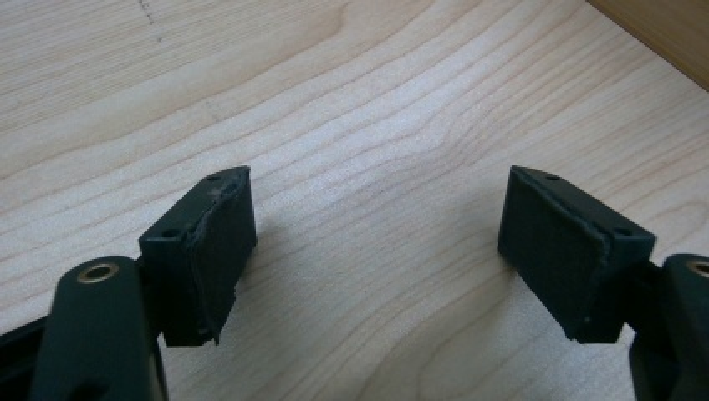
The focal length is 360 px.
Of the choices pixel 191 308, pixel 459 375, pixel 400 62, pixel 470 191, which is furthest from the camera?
pixel 400 62

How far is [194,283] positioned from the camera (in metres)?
0.063

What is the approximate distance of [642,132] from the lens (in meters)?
0.121

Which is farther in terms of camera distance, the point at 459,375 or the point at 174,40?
the point at 174,40

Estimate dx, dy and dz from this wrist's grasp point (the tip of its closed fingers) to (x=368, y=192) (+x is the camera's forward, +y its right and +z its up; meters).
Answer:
(-0.002, -0.006, 0.004)

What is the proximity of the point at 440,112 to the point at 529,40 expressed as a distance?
5.2cm

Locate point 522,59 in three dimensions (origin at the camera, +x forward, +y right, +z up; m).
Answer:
(0.135, 0.063, 0.053)

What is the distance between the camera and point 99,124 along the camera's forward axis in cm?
11.9

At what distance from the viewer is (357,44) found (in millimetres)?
136

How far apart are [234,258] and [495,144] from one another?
8.7 centimetres

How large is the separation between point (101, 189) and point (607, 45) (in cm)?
18.5

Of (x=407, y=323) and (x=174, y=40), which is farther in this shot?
(x=174, y=40)

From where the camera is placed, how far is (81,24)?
0.139 m

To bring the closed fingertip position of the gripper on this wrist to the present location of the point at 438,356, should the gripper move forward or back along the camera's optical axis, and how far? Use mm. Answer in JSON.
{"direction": "back", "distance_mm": 21}

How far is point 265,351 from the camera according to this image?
0.296ft

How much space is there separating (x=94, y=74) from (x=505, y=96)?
146mm

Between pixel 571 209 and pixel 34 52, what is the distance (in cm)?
17.9

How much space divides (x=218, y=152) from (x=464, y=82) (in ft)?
0.288

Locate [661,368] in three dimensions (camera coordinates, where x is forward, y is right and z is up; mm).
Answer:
(55, 46, -25)

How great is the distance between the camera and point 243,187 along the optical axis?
83mm

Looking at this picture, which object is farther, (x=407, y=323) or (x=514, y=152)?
(x=514, y=152)

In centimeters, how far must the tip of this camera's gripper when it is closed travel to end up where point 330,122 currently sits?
3.4

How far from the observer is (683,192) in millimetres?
112

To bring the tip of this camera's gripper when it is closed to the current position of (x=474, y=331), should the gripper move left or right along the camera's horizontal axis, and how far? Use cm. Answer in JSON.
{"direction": "right", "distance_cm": 2.1}

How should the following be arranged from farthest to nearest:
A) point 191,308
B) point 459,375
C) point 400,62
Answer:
point 400,62 → point 459,375 → point 191,308

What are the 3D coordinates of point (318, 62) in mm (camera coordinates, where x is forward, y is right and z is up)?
(132, -13, 50)

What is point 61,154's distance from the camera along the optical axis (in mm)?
114
